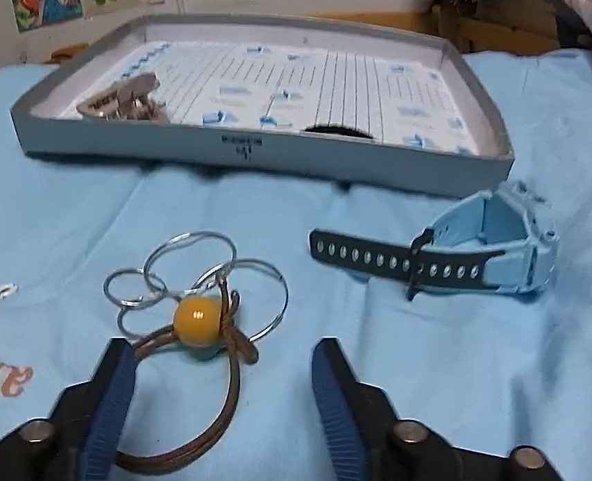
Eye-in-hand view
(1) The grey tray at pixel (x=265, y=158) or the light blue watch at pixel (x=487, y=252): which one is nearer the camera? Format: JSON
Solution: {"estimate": "light blue watch"}
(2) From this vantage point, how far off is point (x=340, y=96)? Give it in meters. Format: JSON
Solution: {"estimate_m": 0.343}
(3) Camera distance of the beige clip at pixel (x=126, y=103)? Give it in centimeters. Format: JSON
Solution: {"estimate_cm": 27.5}
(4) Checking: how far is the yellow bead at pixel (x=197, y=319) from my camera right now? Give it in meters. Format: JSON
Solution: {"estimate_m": 0.142}
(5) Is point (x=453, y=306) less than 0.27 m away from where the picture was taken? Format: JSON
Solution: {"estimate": true}
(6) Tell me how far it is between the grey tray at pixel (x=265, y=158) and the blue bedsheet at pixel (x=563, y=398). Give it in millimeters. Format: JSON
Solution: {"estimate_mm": 201}
